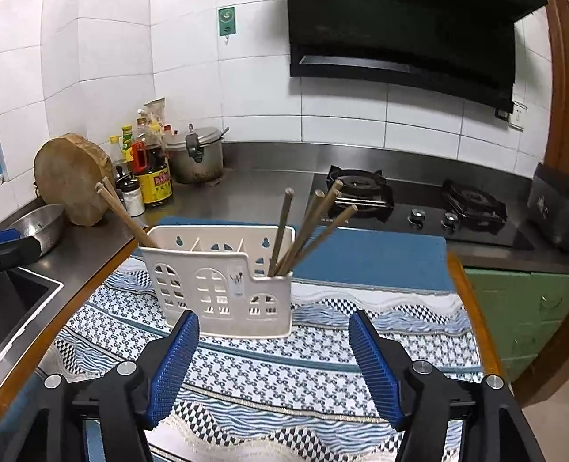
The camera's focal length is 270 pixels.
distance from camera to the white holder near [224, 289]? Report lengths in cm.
31.8

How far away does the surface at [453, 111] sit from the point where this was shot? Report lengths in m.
0.851

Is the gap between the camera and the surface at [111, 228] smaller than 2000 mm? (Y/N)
Y

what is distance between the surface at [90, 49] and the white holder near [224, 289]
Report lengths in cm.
95.6

